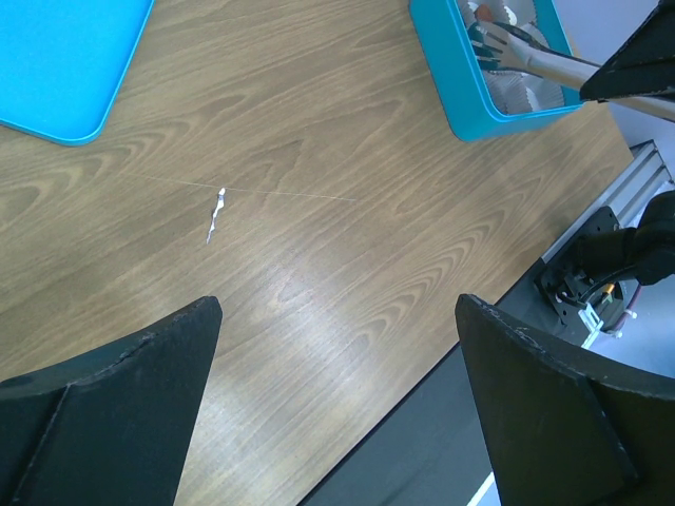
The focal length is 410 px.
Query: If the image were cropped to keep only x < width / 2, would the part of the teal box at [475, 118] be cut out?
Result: yes
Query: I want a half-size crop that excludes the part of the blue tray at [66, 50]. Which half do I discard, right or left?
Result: left
